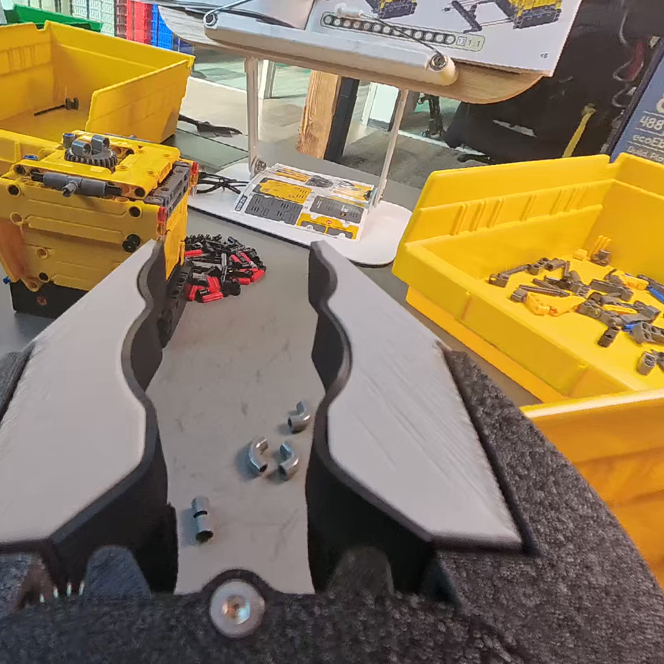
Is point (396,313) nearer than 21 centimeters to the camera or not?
yes
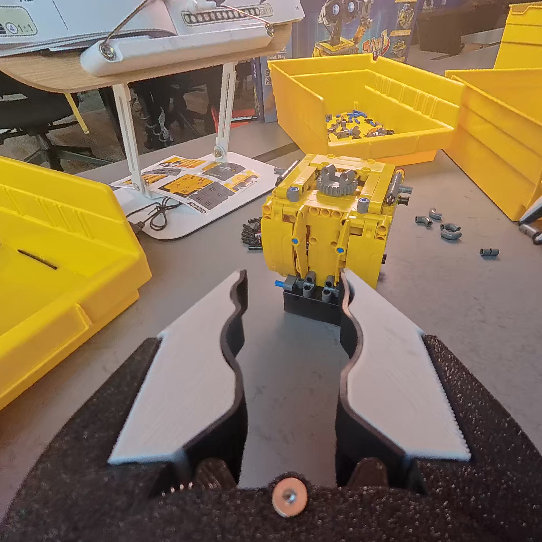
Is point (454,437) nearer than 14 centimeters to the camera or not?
yes
